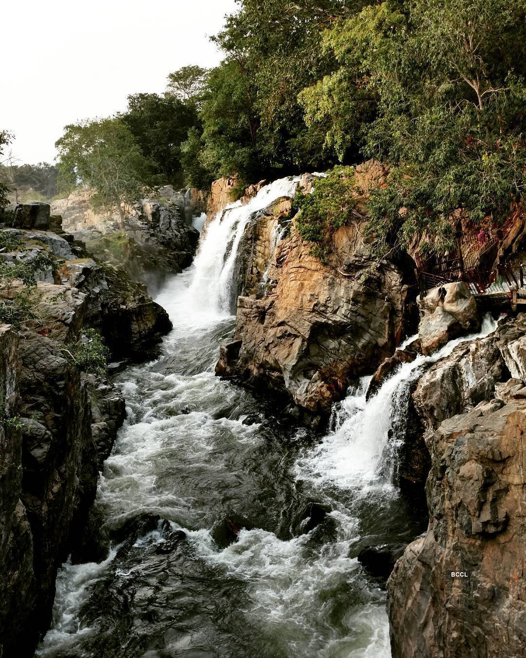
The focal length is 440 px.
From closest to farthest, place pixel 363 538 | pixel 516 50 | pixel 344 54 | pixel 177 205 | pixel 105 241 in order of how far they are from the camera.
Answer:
pixel 363 538 → pixel 516 50 → pixel 344 54 → pixel 105 241 → pixel 177 205

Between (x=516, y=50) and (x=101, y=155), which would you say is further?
(x=101, y=155)

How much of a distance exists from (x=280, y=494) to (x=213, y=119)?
2845 cm

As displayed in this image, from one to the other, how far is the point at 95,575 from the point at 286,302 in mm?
11255

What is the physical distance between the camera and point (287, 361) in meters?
16.8

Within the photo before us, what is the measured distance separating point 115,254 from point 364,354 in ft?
72.2

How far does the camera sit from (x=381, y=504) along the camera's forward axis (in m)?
11.4

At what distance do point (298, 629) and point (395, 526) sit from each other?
11.6ft

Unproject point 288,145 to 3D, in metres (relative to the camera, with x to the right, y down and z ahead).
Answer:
(1.66, -11.89, 28.69)

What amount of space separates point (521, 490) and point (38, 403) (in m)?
8.85

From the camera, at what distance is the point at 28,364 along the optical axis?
31.4ft

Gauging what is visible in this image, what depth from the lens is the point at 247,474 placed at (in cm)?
1359

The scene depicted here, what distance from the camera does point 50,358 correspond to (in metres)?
9.84

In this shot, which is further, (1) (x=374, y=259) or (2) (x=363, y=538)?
(1) (x=374, y=259)

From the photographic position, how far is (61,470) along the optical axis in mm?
9664

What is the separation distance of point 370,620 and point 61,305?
1077 centimetres

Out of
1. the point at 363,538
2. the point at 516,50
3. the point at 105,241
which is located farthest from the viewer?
the point at 105,241

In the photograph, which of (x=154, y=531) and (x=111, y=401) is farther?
(x=111, y=401)

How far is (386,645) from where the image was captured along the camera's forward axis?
25.2 ft

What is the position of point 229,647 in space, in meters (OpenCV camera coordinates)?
(-0.61, 5.82, 8.10)

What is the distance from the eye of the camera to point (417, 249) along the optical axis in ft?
53.4

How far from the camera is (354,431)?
14.0 m

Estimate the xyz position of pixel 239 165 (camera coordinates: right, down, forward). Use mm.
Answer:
(-1628, -11499, 31125)
